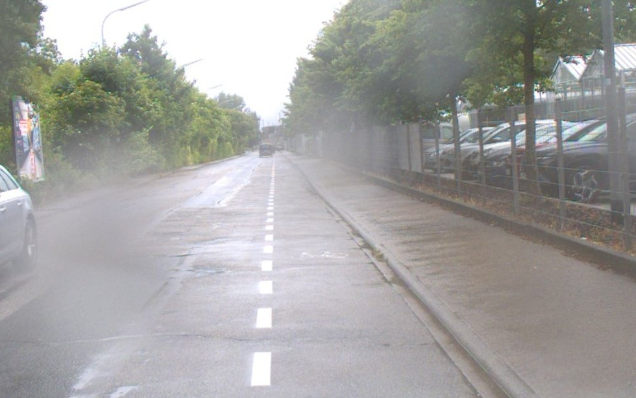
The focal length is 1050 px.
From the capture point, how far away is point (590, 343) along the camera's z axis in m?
7.30

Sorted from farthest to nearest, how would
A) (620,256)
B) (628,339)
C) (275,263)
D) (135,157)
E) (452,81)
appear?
(135,157) → (452,81) → (275,263) → (620,256) → (628,339)

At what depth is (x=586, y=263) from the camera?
36.3ft

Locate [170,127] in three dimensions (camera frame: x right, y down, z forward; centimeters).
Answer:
(-977, -451, 6919)

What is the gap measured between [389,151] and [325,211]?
36.7 ft

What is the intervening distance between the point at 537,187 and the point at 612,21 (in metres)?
2.73

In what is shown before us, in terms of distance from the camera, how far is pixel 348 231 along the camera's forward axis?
17.3 meters

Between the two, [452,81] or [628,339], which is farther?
[452,81]

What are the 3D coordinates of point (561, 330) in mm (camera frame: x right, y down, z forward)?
(1811, 930, 7893)

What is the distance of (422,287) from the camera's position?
411 inches

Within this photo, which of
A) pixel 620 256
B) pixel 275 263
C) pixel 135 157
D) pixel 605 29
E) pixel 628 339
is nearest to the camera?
pixel 628 339

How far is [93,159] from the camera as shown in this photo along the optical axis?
162ft

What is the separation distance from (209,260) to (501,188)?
5483mm

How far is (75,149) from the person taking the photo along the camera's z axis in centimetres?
5113

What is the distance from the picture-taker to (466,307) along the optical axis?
9271 mm

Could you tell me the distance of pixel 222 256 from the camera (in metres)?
14.0

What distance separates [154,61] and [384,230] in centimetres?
5589

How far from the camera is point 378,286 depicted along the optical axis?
1079 centimetres

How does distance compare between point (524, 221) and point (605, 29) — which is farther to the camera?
point (605, 29)

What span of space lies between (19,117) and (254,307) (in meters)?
27.2

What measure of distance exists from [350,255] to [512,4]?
4719 mm

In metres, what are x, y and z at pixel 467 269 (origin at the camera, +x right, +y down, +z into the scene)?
(1.62, 0.73, 11.43)
